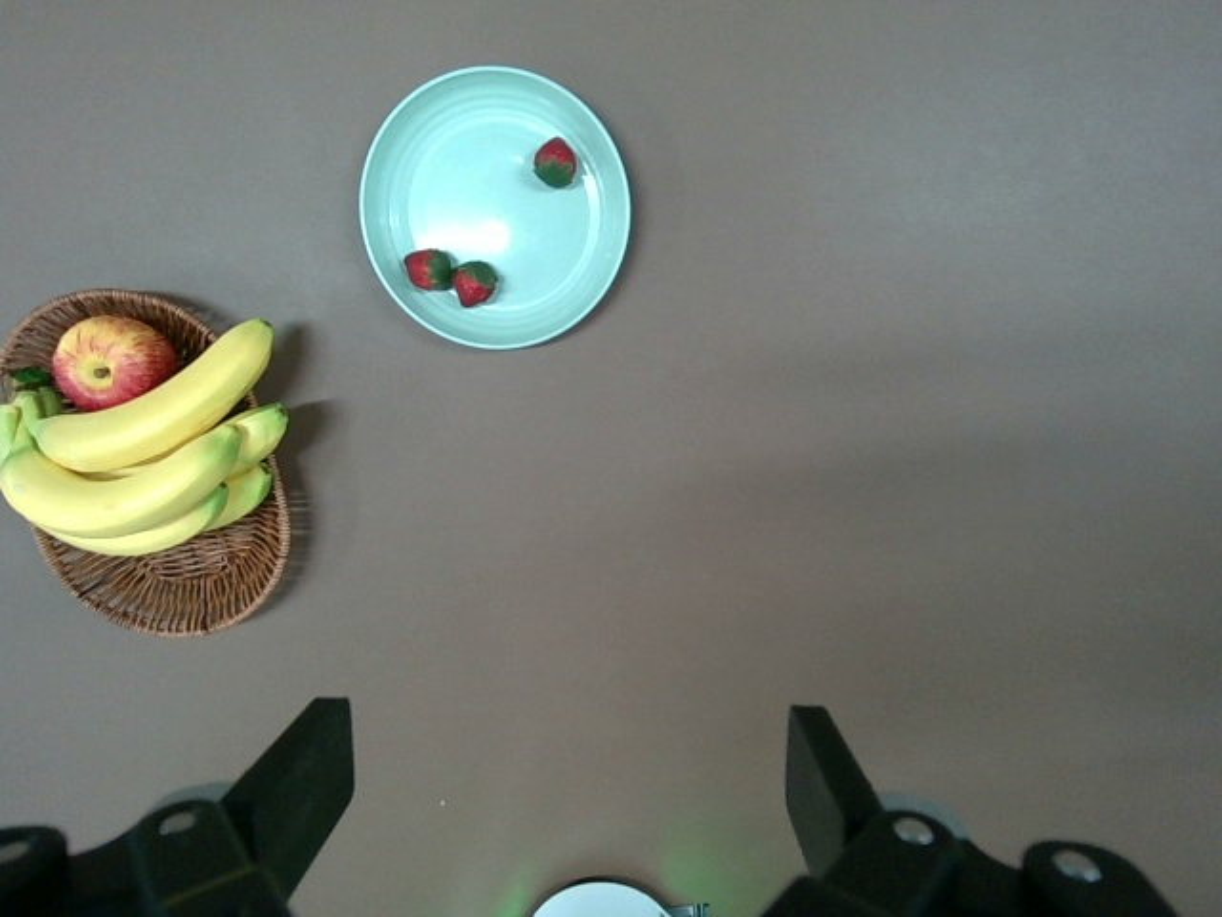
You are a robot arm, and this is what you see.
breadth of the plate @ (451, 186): 8 inches
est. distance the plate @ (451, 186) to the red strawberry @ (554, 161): 3 inches
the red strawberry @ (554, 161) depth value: 21 inches
